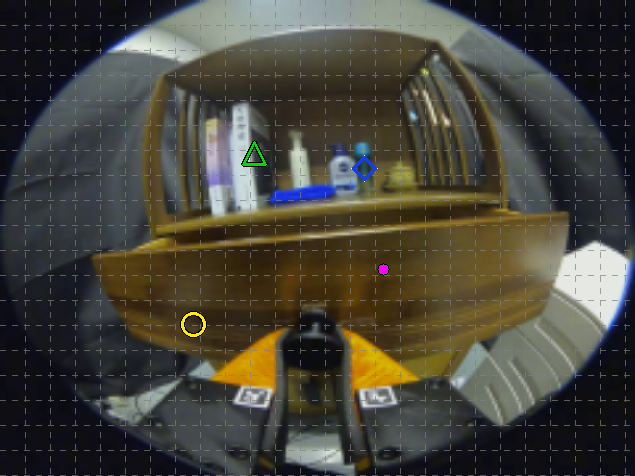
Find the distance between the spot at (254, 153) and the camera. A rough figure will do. 16in
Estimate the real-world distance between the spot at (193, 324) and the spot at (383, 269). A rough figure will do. 7in
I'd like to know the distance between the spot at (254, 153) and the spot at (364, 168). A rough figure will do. 10in
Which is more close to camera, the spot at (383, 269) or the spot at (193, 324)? The spot at (383, 269)
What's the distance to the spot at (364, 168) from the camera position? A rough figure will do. 19in
